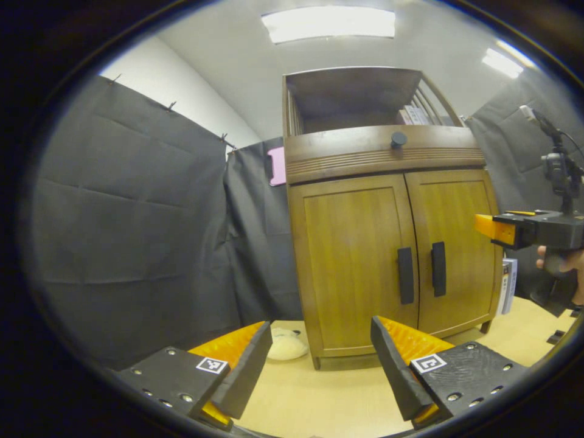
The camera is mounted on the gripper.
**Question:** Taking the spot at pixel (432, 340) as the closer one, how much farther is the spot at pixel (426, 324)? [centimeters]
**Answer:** 15.7 cm.

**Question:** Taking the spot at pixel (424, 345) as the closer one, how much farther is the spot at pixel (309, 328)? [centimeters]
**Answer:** 21.3 cm.

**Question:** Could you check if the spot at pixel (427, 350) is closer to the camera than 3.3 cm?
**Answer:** No.

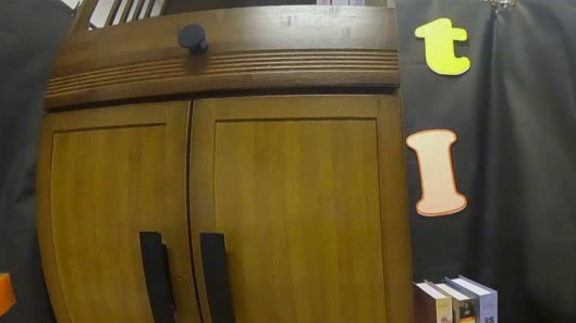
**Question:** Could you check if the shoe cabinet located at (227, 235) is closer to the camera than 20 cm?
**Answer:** No.

